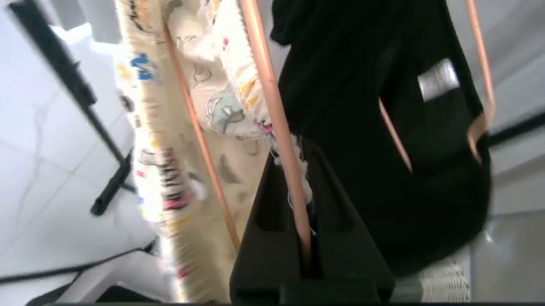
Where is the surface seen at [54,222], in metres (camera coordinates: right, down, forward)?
(-0.768, 0.243, 0.941)

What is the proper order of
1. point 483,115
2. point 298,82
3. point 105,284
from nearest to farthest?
point 483,115, point 298,82, point 105,284

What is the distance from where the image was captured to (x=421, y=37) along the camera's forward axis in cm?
25.4

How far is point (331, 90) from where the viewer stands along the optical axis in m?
0.381

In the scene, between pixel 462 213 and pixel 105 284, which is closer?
pixel 462 213

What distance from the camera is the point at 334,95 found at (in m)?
0.375

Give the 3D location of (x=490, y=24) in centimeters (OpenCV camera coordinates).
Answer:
(45.1, -26.6, 56.6)

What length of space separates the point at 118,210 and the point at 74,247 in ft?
0.579

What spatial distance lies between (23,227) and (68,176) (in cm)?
21.1

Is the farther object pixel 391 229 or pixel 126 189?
pixel 126 189

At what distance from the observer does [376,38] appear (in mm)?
296

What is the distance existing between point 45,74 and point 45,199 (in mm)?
526

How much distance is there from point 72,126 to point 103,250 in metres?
0.504

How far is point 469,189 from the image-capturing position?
24.1cm

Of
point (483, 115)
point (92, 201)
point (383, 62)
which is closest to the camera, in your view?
point (483, 115)

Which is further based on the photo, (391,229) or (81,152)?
(81,152)

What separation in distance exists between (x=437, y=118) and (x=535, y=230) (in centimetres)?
132.7

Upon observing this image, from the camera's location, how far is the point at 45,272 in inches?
35.04

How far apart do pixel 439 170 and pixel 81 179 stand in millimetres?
1158

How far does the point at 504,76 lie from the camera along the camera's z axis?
2.149ft

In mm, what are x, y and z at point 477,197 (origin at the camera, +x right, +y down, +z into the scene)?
(177, 38, 237)

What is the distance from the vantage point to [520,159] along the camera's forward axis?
0.846 meters

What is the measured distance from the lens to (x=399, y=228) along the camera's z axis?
0.300m
